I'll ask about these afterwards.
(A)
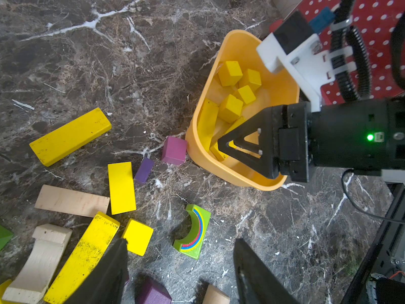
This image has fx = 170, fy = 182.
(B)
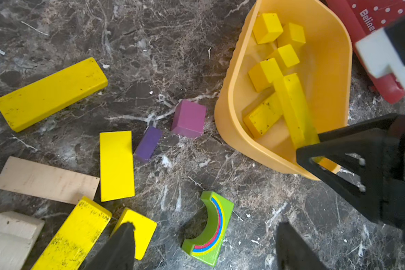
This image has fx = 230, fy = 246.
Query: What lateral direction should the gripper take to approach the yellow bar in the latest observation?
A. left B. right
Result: A.
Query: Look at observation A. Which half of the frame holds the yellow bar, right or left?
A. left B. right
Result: A.
